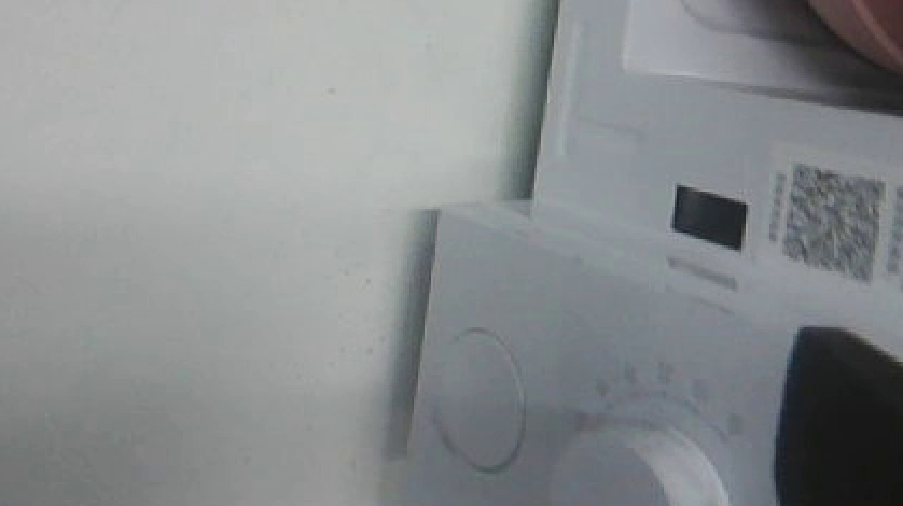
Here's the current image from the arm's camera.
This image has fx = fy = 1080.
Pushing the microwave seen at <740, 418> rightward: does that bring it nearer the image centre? no
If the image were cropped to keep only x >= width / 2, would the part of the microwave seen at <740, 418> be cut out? no
